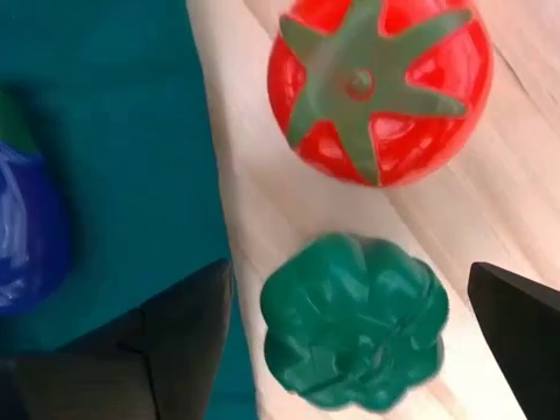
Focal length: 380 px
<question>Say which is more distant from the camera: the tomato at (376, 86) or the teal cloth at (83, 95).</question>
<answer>Looks like the teal cloth.</answer>
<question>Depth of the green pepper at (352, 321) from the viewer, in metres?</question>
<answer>About 0.089 metres from the camera.</answer>
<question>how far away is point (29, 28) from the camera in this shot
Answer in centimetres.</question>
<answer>About 13.4 centimetres from the camera.</answer>
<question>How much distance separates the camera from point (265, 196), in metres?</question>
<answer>About 0.139 metres from the camera.</answer>
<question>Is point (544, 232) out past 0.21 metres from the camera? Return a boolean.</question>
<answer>false</answer>
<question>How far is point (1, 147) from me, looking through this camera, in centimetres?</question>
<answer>Close to 12.7 centimetres.</answer>
